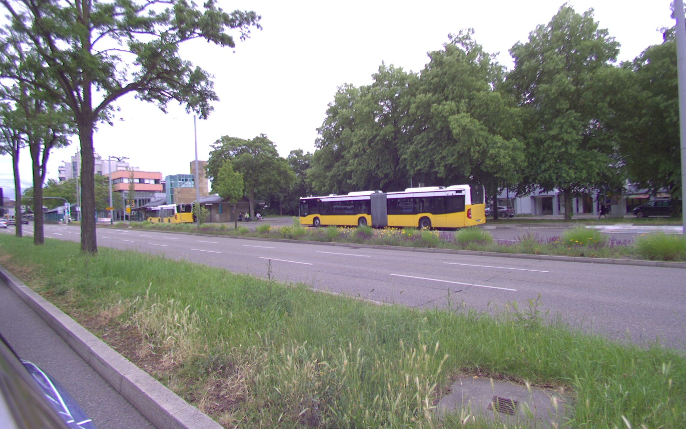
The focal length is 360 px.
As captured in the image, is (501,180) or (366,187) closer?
(501,180)

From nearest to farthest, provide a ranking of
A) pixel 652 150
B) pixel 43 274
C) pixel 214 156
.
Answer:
pixel 43 274 → pixel 652 150 → pixel 214 156

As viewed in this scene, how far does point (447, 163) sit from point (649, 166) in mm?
15372

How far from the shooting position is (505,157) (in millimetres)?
23869

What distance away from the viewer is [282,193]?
79.4m

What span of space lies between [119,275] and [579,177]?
91.5 ft

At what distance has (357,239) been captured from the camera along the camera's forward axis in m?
18.2

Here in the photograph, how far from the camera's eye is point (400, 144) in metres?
31.6

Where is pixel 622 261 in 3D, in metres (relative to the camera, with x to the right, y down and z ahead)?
(8.45, 1.39, 10.58)

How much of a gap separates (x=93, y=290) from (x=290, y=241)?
1558 centimetres

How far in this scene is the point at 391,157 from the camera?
32.3m

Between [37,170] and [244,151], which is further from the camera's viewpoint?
[244,151]

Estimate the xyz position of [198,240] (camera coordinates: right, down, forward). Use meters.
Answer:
(-10.33, 1.92, 26.43)

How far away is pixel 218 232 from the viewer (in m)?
28.6

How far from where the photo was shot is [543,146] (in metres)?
26.5

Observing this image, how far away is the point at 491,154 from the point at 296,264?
17.8 meters

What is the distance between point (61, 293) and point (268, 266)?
515cm

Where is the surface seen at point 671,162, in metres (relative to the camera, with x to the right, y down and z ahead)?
(23.16, -3.41, 24.70)

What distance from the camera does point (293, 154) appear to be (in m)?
77.2

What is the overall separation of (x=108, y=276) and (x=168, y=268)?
1177 mm

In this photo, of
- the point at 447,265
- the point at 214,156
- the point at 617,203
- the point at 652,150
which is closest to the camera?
the point at 447,265

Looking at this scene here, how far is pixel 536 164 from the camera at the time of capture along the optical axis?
26.4m

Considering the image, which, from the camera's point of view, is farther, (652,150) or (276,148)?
(276,148)
